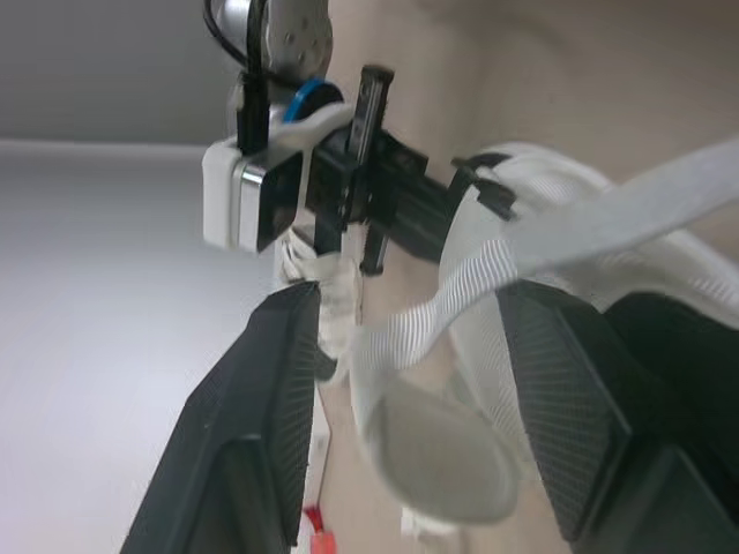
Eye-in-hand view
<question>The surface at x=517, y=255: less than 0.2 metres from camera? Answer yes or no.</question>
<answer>yes</answer>
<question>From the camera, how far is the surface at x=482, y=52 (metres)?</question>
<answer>0.236 metres</answer>
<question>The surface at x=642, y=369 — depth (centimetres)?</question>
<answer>6.3 centimetres</answer>
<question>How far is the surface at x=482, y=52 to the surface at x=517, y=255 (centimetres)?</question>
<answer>18.9 centimetres</answer>
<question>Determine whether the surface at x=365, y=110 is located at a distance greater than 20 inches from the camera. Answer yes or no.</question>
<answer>no</answer>
